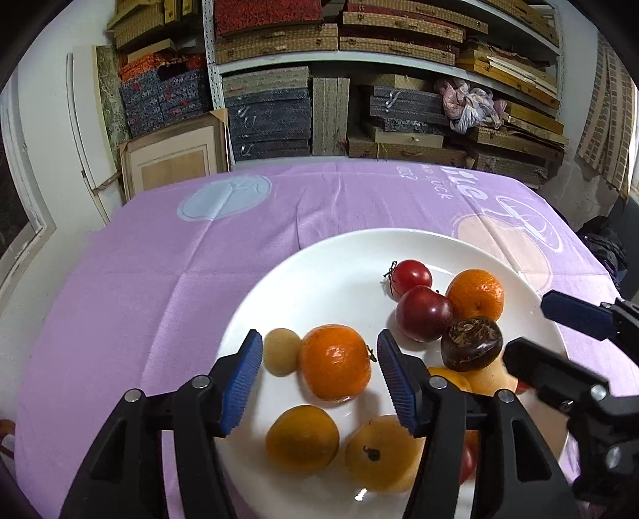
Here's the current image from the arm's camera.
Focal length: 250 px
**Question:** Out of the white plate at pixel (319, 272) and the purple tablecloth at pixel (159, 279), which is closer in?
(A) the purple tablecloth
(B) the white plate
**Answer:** (B)

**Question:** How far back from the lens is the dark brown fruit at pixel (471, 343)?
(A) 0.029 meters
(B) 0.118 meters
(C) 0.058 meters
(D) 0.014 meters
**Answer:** (B)

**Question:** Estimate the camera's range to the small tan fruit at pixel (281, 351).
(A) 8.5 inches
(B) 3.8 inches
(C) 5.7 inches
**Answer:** (C)

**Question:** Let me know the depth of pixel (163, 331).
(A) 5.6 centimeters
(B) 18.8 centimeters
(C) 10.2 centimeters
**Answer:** (B)

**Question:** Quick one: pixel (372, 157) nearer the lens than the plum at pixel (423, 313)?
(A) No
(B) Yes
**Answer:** (A)

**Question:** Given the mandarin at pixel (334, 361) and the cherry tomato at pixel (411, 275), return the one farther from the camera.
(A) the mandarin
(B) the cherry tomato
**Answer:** (B)

